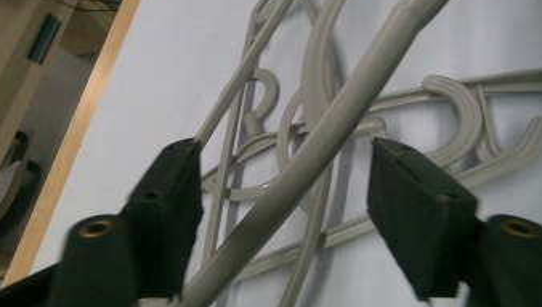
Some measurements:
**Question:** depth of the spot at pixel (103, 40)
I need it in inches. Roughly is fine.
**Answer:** Close to 66 inches.

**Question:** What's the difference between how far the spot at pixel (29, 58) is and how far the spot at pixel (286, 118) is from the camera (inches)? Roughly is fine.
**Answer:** by 39 inches

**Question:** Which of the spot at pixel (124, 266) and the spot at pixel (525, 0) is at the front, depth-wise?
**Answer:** The spot at pixel (124, 266).

